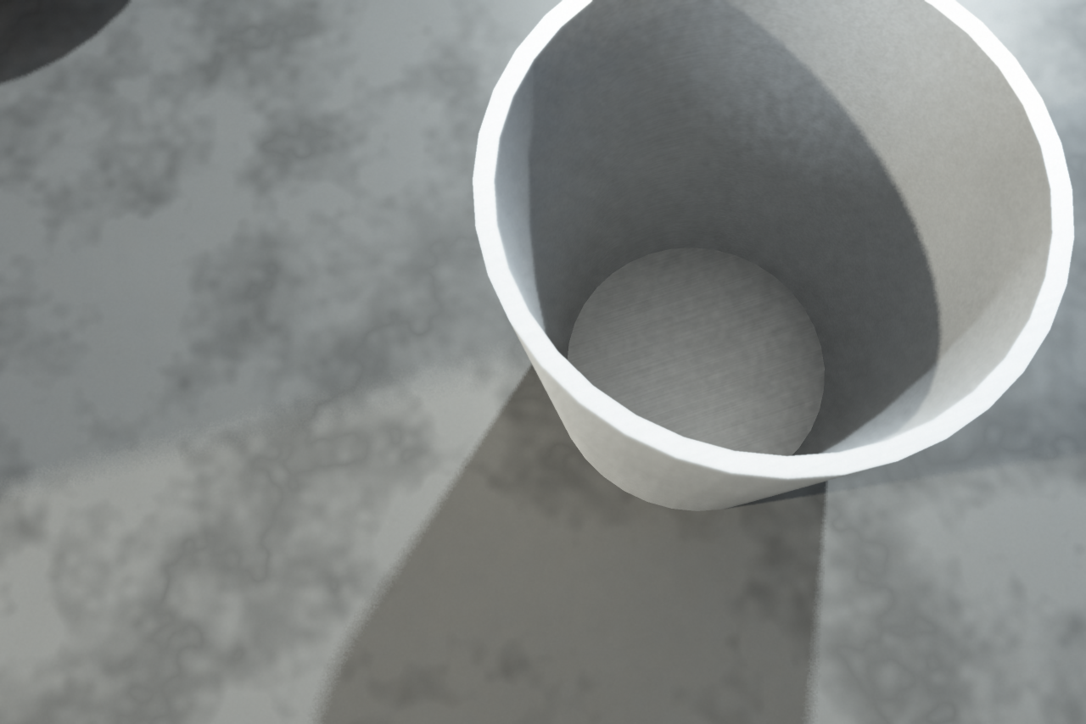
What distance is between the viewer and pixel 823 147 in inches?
8.66

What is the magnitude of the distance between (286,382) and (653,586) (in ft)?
0.29

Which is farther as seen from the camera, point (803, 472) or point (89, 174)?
point (89, 174)

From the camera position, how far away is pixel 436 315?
260mm

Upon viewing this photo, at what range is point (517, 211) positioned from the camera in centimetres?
19.1

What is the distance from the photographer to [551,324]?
0.756 ft

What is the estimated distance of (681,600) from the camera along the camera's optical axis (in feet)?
0.79

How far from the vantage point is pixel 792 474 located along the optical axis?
0.16 m

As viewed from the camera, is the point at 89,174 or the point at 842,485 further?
the point at 89,174

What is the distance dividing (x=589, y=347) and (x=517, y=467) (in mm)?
30

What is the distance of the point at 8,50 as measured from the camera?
0.918 feet

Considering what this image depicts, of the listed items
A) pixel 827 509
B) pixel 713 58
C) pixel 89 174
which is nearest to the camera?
pixel 713 58

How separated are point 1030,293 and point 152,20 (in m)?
0.21

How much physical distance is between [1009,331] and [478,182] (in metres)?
0.08

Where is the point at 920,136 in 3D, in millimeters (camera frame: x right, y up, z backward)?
(63, 38, -201)

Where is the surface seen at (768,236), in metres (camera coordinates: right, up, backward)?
(0.047, 0.026, -0.250)

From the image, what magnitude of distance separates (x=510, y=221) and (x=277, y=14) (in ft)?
0.42

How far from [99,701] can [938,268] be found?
0.583 feet

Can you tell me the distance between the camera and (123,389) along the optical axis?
0.25 m

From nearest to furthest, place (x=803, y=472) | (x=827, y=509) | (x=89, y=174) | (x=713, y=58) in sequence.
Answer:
(x=803, y=472), (x=713, y=58), (x=827, y=509), (x=89, y=174)

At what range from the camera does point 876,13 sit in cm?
19.0

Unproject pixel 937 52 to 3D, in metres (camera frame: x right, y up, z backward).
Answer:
(0.062, 0.048, -0.187)
